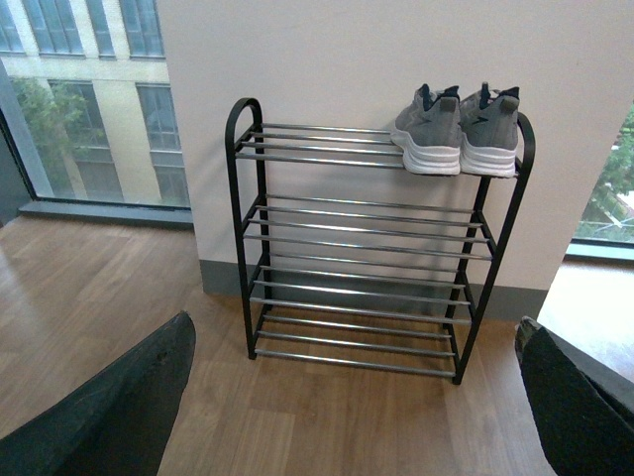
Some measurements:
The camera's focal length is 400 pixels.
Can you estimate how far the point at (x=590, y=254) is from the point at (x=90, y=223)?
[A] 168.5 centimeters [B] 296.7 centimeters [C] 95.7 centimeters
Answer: A
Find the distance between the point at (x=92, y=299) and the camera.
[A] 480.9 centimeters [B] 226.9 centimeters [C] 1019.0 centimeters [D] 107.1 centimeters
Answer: D
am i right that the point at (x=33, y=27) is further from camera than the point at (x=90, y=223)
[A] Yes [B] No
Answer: B
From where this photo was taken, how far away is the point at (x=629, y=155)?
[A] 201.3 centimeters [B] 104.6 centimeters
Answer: B
